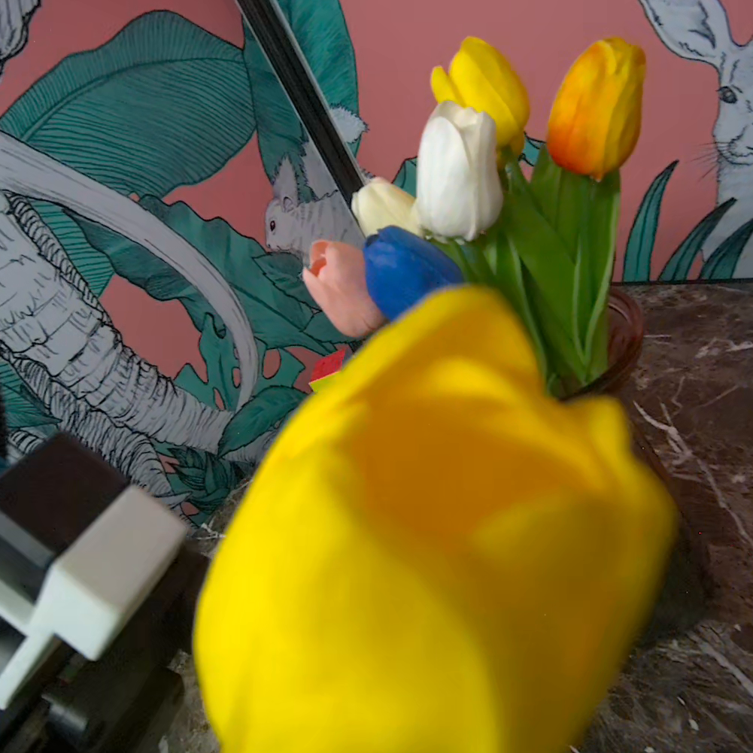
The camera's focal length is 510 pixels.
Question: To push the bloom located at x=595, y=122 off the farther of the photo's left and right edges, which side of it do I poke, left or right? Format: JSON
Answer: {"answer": "right"}

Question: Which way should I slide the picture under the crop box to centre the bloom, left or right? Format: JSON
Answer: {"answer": "left"}

